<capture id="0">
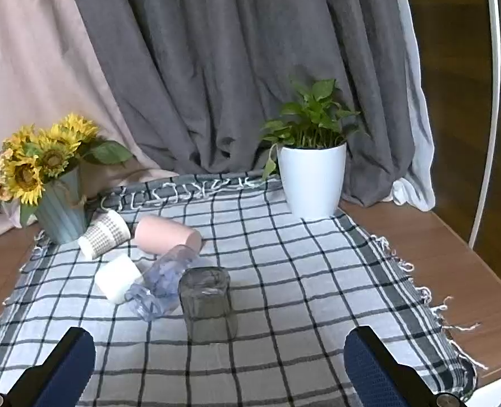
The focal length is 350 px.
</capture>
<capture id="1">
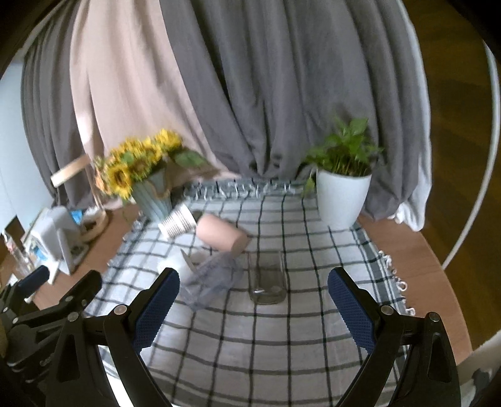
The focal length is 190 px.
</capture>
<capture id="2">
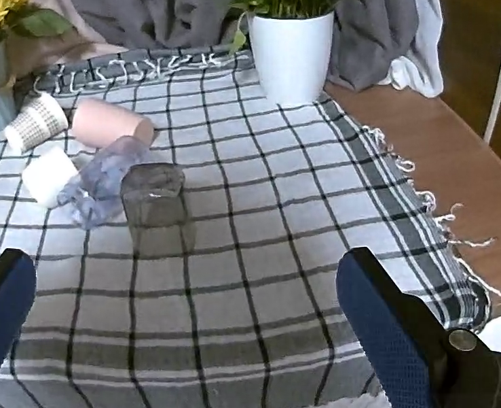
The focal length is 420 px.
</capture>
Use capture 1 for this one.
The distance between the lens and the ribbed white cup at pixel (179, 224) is 48.6 cm.
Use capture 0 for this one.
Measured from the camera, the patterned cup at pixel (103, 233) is 63.7 cm away.
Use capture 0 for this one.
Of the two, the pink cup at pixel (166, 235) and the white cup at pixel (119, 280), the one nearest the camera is the white cup.
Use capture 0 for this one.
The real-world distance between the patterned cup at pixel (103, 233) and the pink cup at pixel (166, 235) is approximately 14.9 cm.
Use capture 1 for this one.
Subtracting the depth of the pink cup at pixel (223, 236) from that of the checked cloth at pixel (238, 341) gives -14.3 cm.
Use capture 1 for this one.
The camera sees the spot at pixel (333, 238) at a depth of 44.2 cm.
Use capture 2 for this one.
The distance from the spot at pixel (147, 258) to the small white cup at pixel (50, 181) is 16.5 cm.
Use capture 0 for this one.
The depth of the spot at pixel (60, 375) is 7.4 cm.
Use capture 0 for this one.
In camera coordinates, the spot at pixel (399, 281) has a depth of 50.7 cm.
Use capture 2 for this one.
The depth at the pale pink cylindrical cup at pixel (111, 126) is 56.3 cm.
